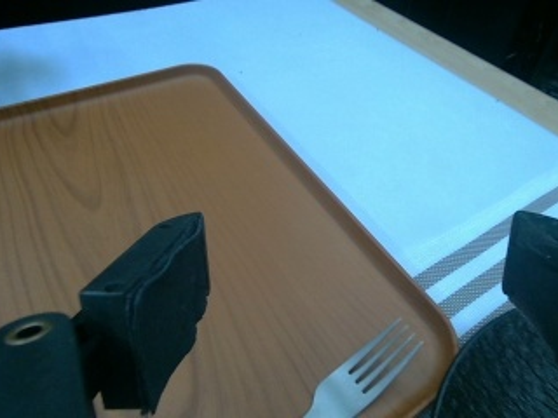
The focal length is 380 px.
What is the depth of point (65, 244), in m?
0.250
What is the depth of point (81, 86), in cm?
37.7
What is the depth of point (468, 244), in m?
0.271
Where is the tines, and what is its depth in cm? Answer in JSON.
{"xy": [372, 361], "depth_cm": 20.8}
